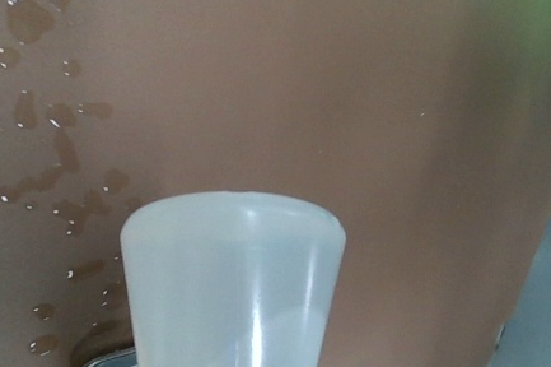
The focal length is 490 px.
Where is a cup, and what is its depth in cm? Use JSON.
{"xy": [232, 272], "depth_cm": 11.6}
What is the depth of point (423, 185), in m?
0.569
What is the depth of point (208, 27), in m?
0.343
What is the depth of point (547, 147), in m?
0.708
